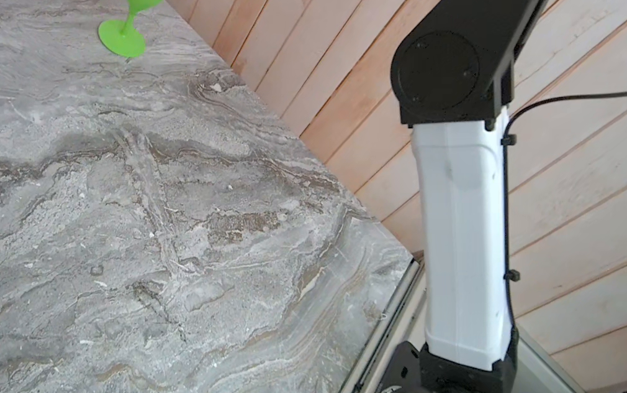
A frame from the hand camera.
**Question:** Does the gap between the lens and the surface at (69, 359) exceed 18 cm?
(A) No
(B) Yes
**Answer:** (B) Yes

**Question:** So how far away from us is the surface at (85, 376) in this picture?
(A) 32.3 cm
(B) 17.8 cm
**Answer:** (A) 32.3 cm

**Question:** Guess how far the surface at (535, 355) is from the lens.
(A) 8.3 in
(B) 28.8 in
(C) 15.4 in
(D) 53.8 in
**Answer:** (B) 28.8 in

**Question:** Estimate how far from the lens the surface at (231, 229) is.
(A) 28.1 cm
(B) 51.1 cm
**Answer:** (B) 51.1 cm

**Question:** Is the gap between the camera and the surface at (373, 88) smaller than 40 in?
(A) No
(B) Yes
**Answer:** (B) Yes

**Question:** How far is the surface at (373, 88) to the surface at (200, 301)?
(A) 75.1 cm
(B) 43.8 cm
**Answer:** (B) 43.8 cm

